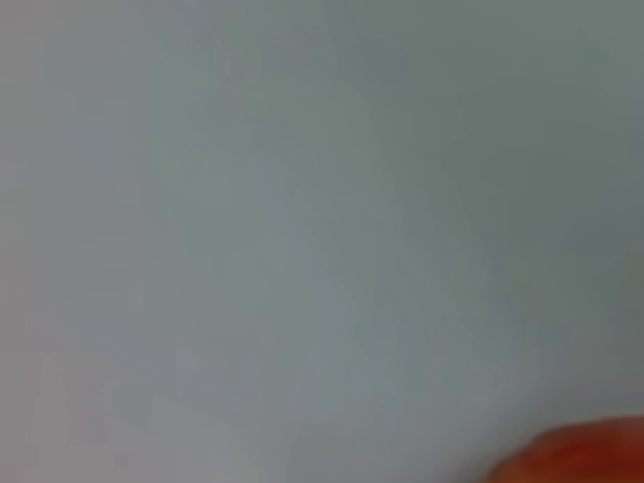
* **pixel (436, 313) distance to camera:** 0.243 metres.
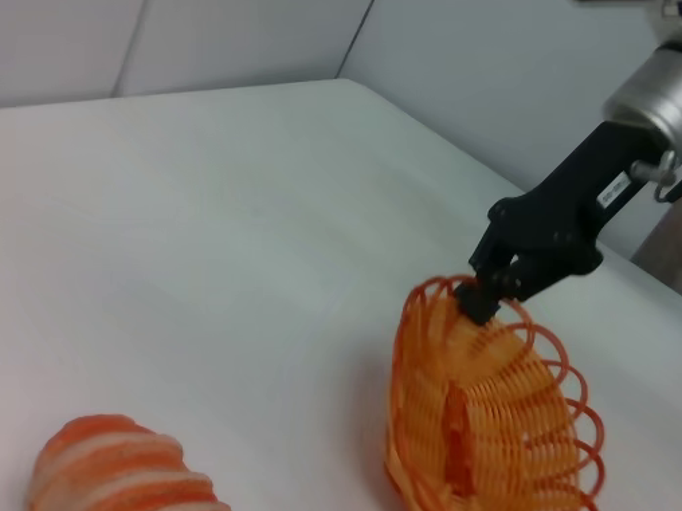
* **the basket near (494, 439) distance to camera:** 0.422 metres.
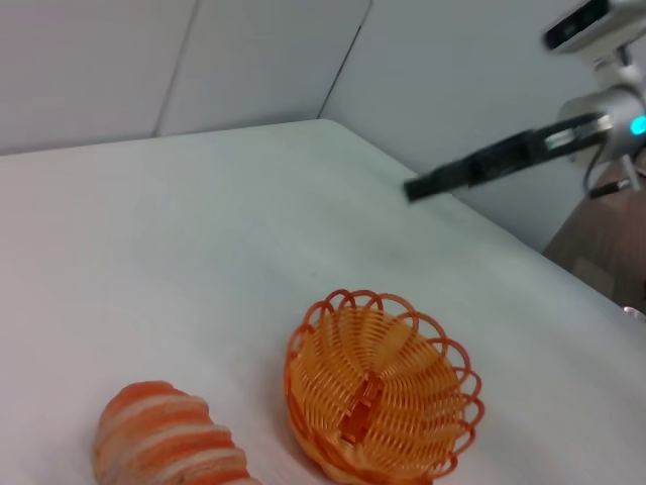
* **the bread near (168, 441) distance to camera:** 0.270 metres.
